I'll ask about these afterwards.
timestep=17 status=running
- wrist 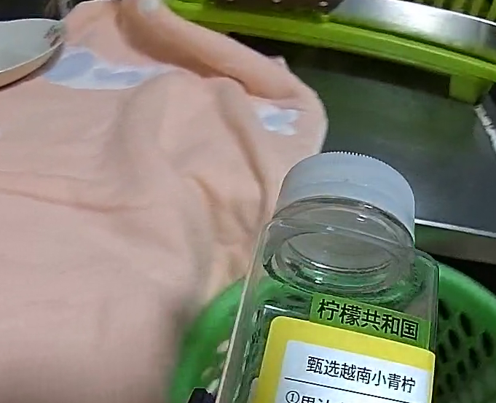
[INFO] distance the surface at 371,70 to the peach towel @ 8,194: 0.403 m.
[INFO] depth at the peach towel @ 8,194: 0.282 m.
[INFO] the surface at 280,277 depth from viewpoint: 0.101 m.
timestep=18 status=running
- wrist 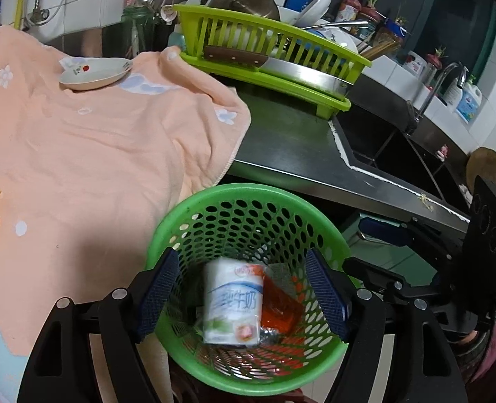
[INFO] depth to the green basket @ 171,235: 0.243 m.
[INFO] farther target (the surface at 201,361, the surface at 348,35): The surface at 348,35.
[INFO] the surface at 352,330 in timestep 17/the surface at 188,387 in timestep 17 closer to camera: The surface at 352,330 in timestep 17.
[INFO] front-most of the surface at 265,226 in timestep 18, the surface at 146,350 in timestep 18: The surface at 146,350 in timestep 18.
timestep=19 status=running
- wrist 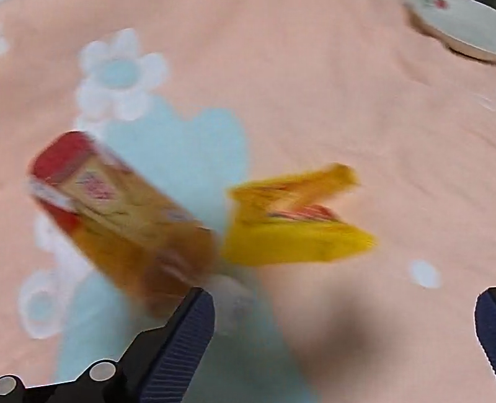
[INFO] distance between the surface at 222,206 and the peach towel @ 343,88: 0.175 m.
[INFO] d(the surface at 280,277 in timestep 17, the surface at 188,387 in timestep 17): 0.162 m.
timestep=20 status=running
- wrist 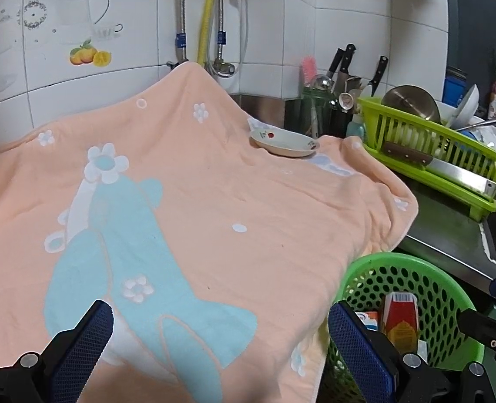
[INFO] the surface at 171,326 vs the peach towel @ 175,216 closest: The surface at 171,326.
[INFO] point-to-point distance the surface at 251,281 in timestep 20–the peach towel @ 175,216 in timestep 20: 0.170 m.
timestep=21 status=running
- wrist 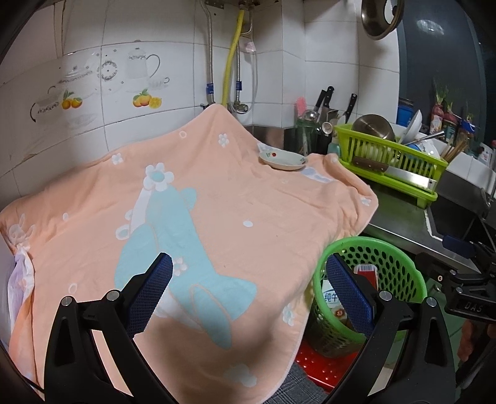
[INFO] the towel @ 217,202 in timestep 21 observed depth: 0.468 m.
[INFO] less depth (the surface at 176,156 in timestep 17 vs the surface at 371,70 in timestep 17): The surface at 176,156 in timestep 17.
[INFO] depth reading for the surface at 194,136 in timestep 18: 0.280 m.
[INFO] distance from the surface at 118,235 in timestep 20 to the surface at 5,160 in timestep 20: 0.287 m.
